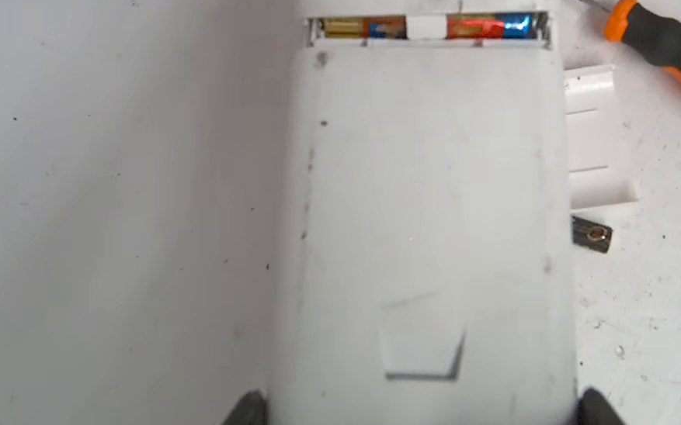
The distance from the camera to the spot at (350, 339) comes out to 9.1 cm.
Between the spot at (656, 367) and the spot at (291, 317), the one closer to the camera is the spot at (291, 317).
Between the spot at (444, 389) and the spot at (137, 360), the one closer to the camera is the spot at (444, 389).
